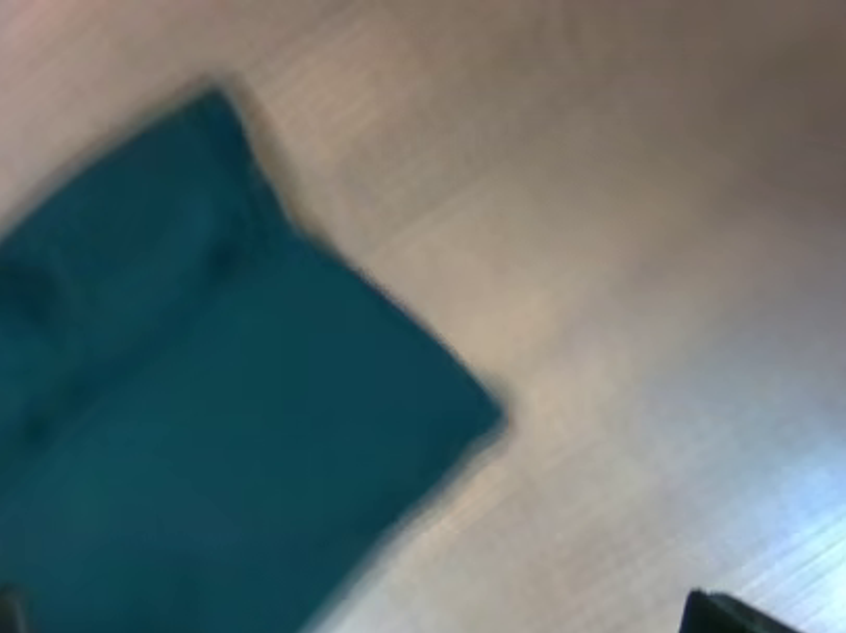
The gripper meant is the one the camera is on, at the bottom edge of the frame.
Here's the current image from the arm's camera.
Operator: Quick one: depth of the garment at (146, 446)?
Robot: 38 centimeters
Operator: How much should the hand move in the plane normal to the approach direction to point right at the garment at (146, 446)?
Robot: left by 13 centimeters; down by 12 centimeters
